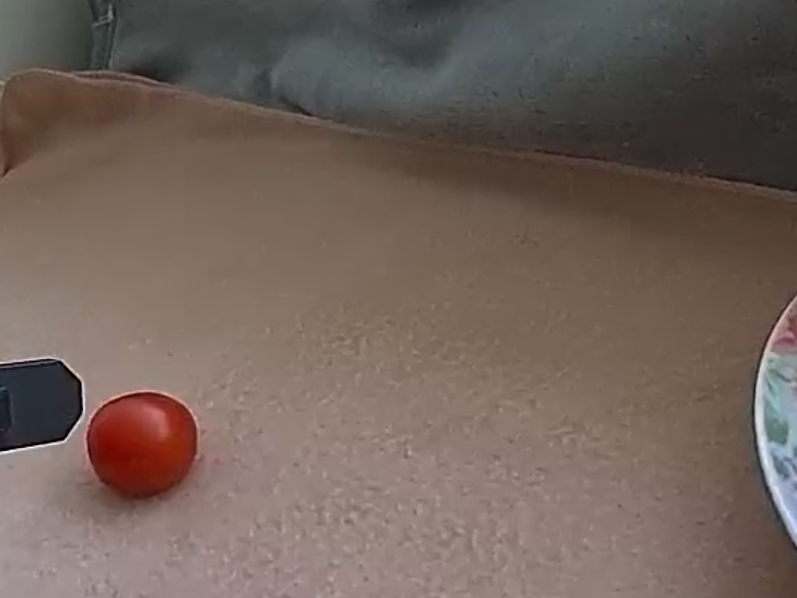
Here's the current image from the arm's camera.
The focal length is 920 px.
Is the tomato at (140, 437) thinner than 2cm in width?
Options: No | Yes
No
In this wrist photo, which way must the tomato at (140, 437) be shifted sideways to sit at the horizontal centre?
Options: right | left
right
